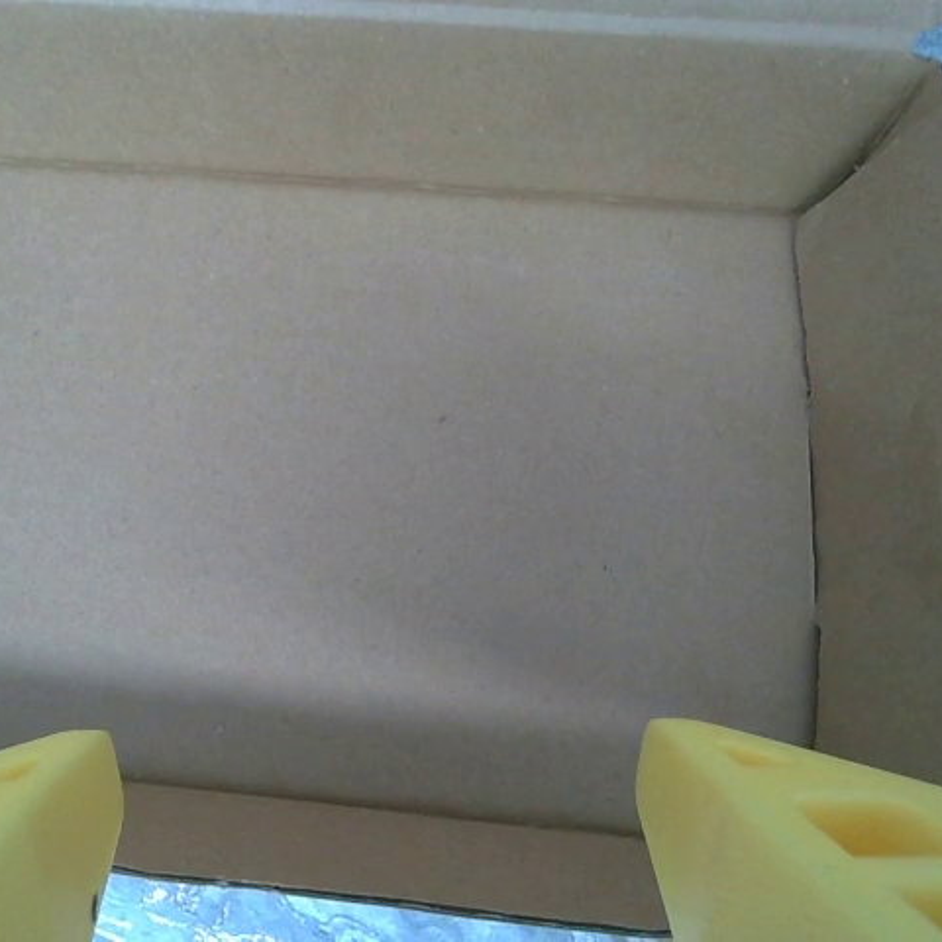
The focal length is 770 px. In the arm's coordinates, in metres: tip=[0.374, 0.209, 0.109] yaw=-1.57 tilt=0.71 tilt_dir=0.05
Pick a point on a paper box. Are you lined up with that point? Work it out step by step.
Paper box: at (311, 452)
Going straight down, the gripper lands at: (393, 723)
Offset right in the picture ≈ -0.020 m
Offset up in the picture ≈ 0.067 m
Picture right, in the arm's axes = (cos(yaw), sin(yaw)) = (cos(-1.57), sin(-1.57)) = (0.001, -1.000)
Picture up, in the arm's axes = (-sin(yaw), cos(yaw)) = (1.000, 0.001)
Move = offset right × picture right + offset up × picture up = -0.020 × (0.001, -1.000) + 0.067 × (1.000, 0.001) = (0.067, 0.020) m
New position = tip + move = (0.374, 0.209) + (0.067, 0.020) = (0.441, 0.229) m
Distance to move = √(0.067² + 0.020²) = 0.070 m
Lined up (within 0.02 m)? 0.070 ≥ 0.02, so no
